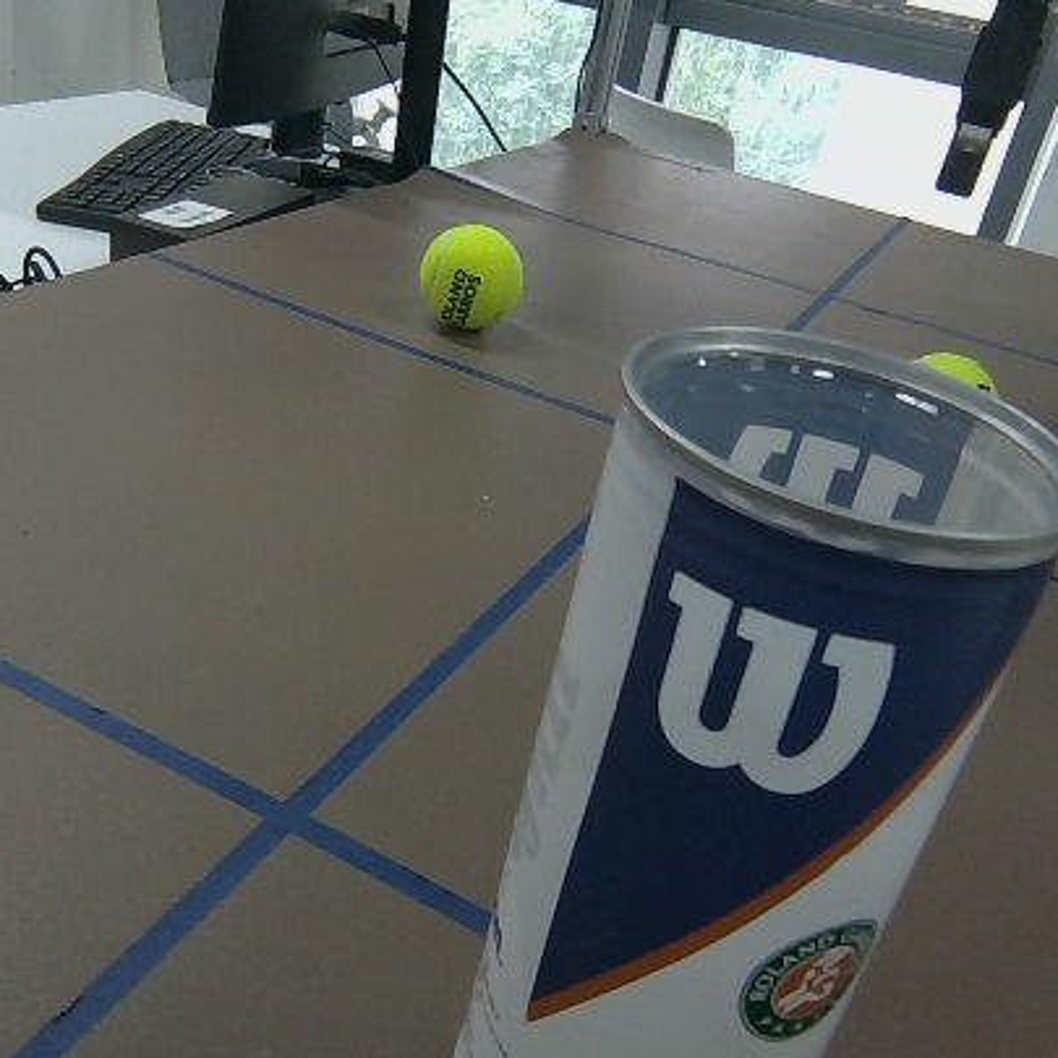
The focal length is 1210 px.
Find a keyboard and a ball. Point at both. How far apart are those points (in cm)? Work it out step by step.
Keyboard: pixel (168, 158), depth ≈ 139.0 cm
Ball: pixel (471, 265), depth ≈ 78.6 cm
Difference across the image ≈ 42.0 cm
Depth difference = 139.0 − 78.6 = 60.4 cm
Total distance = √(difference across the image² + depth difference²) = √(42.0² + 60.4²) = 73.6 cm
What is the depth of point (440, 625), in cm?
50.9
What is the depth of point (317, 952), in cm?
35.3
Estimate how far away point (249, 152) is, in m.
1.481
